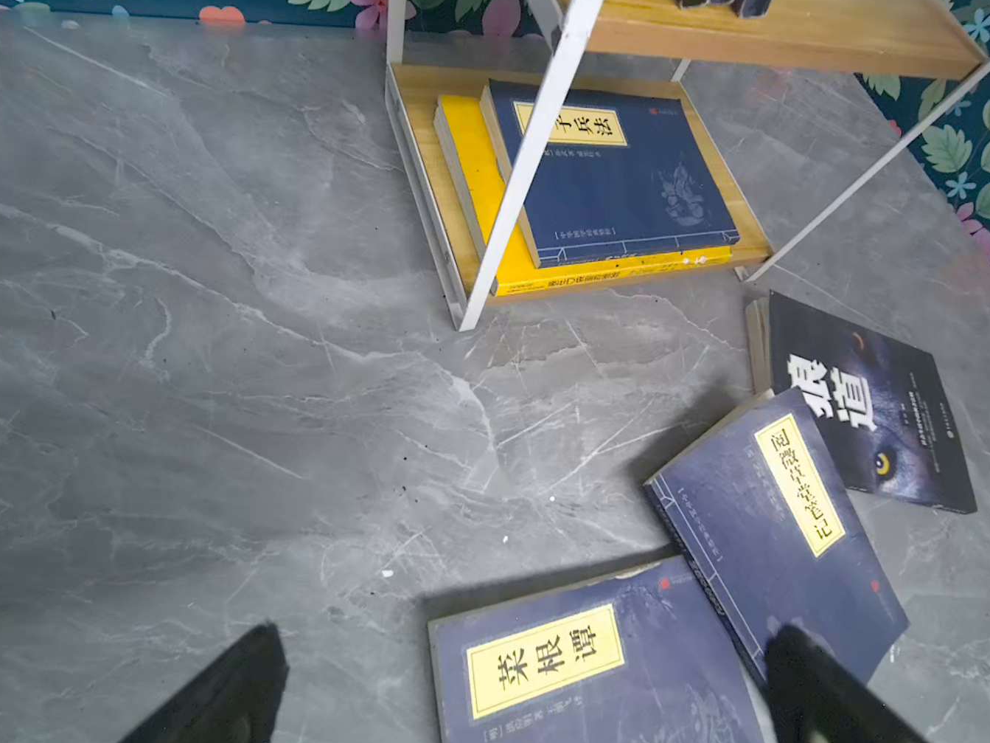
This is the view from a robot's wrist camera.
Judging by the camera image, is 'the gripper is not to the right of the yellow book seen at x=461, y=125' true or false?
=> False
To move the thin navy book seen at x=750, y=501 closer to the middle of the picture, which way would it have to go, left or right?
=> Left
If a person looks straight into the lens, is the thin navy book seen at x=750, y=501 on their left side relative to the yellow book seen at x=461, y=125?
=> Yes
